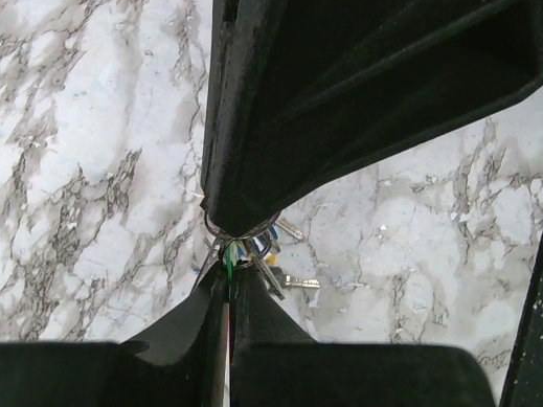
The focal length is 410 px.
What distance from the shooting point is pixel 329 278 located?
1.182 ft

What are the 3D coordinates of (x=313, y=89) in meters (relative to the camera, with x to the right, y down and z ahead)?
(0.008, -0.023, 0.084)

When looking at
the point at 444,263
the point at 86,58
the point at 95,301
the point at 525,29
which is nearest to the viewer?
the point at 525,29

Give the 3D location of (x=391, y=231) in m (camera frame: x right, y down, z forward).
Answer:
(0.109, 0.026, 0.378)

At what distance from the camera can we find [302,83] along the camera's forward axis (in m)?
0.084

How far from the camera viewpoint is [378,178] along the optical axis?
15.40 inches

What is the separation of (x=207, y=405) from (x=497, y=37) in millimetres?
87

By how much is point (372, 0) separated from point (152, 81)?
359 millimetres

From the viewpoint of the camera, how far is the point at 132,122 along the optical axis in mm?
385

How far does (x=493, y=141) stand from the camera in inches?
16.25

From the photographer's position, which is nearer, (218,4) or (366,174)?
(218,4)

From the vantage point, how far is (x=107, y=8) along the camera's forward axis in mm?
418

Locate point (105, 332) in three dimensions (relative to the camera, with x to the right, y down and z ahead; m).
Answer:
(-0.139, 0.107, 0.331)

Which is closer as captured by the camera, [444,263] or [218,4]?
[218,4]

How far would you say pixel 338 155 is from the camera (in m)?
0.100

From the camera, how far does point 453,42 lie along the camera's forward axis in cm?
8.9

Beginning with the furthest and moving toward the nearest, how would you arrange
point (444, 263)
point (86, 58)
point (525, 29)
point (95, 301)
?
point (86, 58) → point (444, 263) → point (95, 301) → point (525, 29)

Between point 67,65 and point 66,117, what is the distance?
2.23 inches

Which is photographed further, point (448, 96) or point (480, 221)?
point (480, 221)

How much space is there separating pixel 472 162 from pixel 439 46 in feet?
1.156

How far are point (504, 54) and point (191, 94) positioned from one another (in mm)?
346

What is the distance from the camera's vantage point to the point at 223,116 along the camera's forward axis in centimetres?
8.7

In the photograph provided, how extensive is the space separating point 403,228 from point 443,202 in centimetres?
4.8
